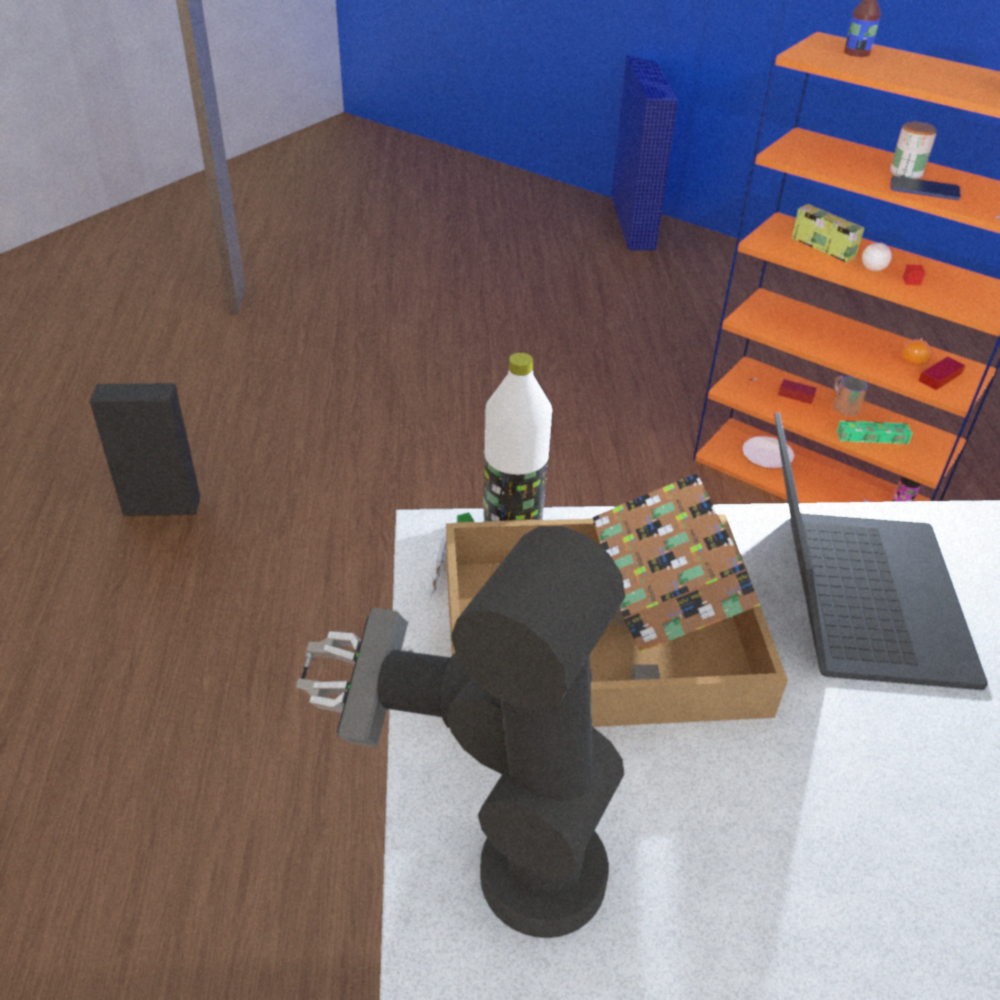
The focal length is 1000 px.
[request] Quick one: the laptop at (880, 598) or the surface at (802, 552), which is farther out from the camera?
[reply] Between the surface at (802, 552) and the laptop at (880, 598), the one lying at greater depth is the laptop at (880, 598).
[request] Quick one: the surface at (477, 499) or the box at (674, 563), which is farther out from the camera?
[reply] Between the box at (674, 563) and the surface at (477, 499), the one lying at greater depth is the surface at (477, 499).
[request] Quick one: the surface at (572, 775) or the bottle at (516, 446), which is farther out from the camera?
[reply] Between the bottle at (516, 446) and the surface at (572, 775), the one lying at greater depth is the bottle at (516, 446).
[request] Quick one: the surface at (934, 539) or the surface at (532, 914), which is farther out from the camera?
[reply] Between the surface at (532, 914) and the surface at (934, 539), the one lying at greater depth is the surface at (934, 539).
